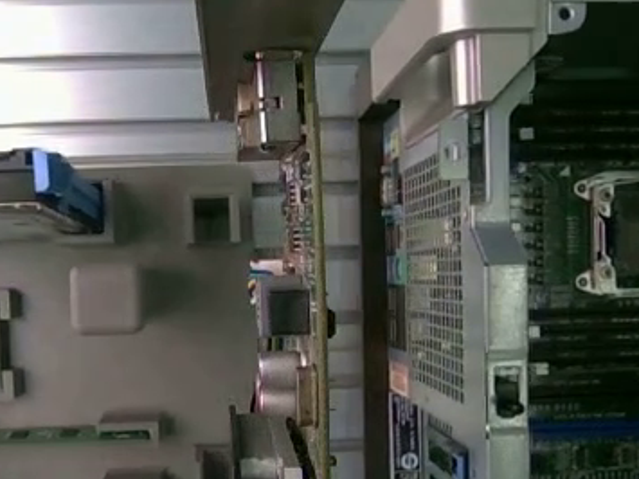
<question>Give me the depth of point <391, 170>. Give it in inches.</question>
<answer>I'd say 16.4 in.</answer>
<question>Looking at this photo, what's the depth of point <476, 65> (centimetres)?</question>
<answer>Approximately 28.8 cm.</answer>
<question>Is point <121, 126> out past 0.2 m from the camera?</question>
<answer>yes</answer>
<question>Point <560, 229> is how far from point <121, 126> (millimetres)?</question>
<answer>About 272 mm, straight-line.</answer>
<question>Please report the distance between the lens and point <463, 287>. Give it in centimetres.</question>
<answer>Close to 30.3 cm.</answer>
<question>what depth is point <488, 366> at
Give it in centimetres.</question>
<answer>Somewhere near 27.8 cm.</answer>
